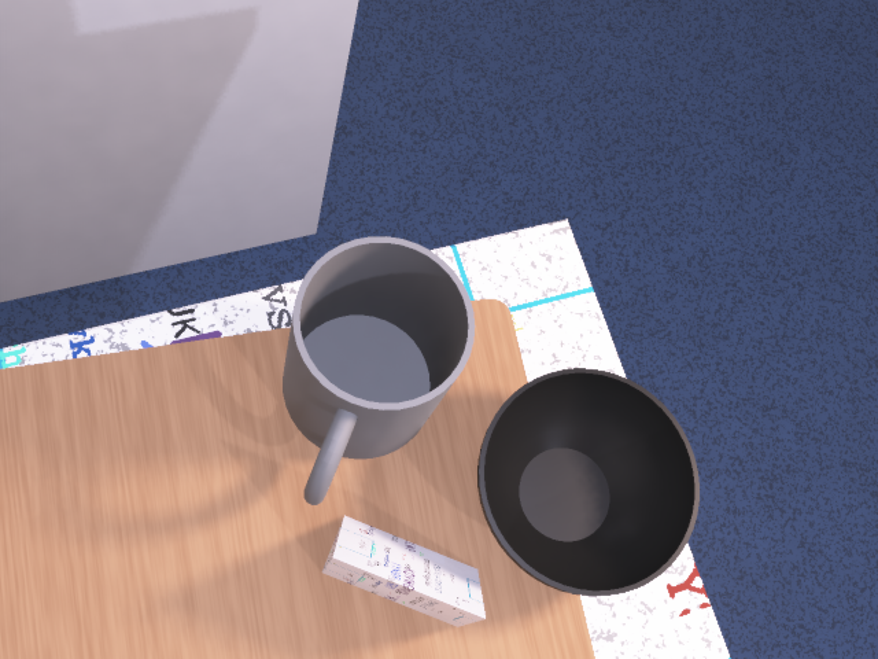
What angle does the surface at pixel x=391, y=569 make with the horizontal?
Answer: 64°
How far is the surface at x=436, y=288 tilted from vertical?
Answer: 0°
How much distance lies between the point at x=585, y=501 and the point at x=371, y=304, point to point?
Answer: 151 millimetres
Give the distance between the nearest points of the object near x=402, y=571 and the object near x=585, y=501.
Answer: 20 millimetres
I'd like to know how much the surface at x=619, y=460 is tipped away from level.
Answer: 42°
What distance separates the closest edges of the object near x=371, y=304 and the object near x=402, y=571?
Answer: 18 millimetres
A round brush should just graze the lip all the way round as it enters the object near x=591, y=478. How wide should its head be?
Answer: 105 millimetres
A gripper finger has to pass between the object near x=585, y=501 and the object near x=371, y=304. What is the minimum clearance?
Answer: 26 millimetres
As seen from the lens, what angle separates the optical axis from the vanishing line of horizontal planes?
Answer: 69°
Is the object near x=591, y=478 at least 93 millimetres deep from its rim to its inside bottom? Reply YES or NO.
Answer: NO
